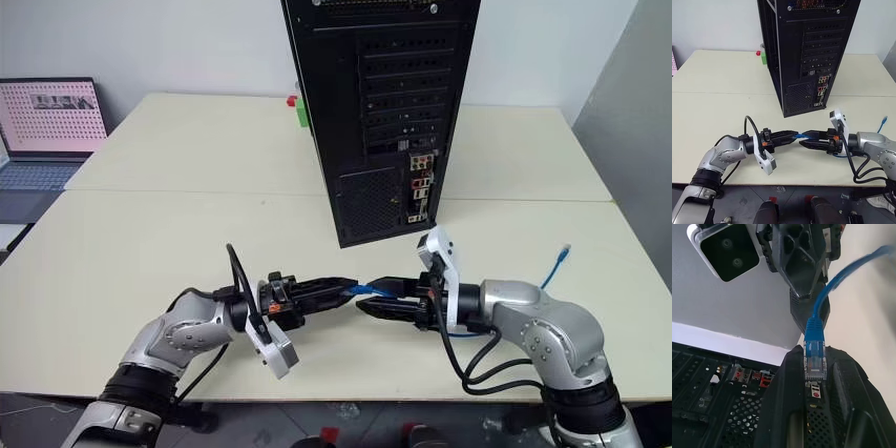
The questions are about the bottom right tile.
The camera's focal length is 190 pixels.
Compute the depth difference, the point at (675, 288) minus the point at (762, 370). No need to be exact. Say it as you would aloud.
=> Four hundred twenty-two millimetres
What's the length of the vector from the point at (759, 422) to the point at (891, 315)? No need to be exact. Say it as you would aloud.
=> Two hundred nine millimetres
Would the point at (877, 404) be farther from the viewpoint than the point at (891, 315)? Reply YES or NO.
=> NO
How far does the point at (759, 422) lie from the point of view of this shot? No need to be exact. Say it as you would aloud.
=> Sixty-three millimetres
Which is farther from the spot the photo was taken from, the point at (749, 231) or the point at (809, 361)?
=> The point at (749, 231)
